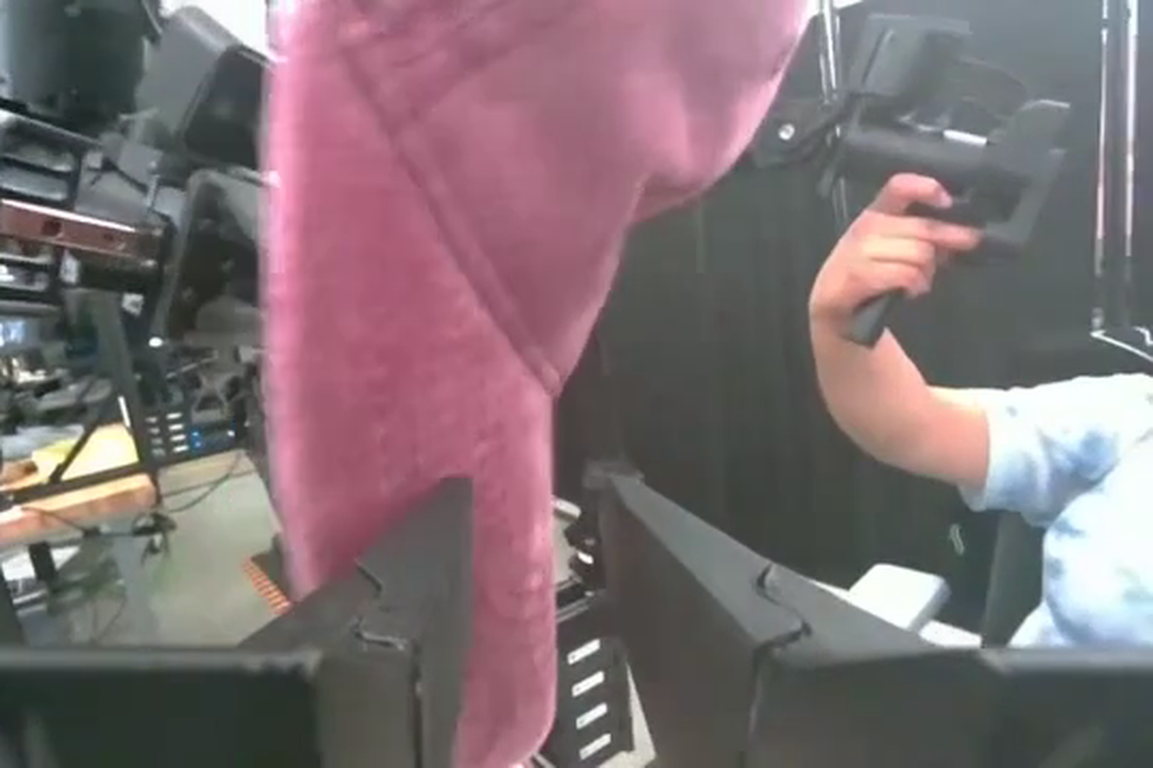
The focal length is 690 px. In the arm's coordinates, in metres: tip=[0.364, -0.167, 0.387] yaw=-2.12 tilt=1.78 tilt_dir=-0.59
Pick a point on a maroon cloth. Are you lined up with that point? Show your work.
Maroon cloth: pixel (419, 280)
Going straight down, the gripper lands at: (542, 511)
Offset right in the picture ≈ -0.012 m
Offset up in the picture ≈ 0.002 m
Picture right, in the arm's axes = (cos(yaw), sin(yaw)) = (cos(-2.12), sin(-2.12)) = (-0.522, -0.853)
Picture up, in the arm's axes = (-sin(yaw), cos(yaw)) = (0.853, -0.522)
Move = offset right × picture right + offset up × picture up = -0.012 × (-0.522, -0.853) + 0.002 × (0.853, -0.522) = (0.008, 0.009) m
Target = tip + move = (0.364, -0.167) + (0.008, 0.009) = (0.372, -0.158) m
Length of the move = √(0.008² + 0.009²) = 0.012 m
Lined up (within 0.02 m)? 0.012 < 0.02, so yes
